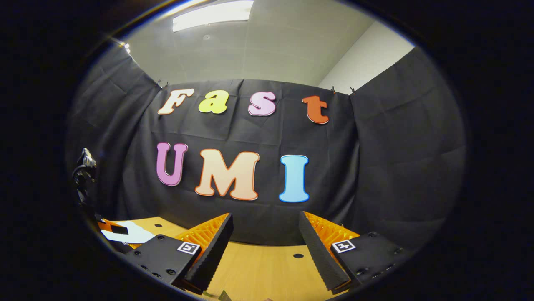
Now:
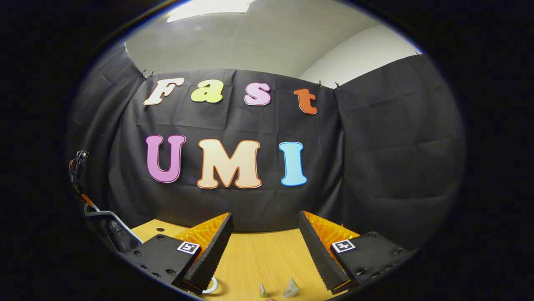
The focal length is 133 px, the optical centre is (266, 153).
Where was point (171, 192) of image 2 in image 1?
[174, 195]
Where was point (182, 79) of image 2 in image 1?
[193, 90]
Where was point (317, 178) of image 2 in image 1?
[323, 195]
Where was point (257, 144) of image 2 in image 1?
[256, 156]
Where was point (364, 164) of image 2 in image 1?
[379, 181]
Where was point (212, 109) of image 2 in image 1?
[216, 120]
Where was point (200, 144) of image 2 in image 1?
[202, 153]
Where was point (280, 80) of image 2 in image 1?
[288, 87]
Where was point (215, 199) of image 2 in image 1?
[211, 206]
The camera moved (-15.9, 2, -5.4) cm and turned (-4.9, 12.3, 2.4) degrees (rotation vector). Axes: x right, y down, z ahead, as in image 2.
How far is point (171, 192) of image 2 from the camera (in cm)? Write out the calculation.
In image 1: (174, 195)
Lens distortion: too large to triangulate
Estimated depth ≈ 58.3 cm
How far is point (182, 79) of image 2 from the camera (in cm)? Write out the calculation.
In image 1: (193, 90)
Lens distortion: too large to triangulate
Estimated depth ≈ 71.4 cm
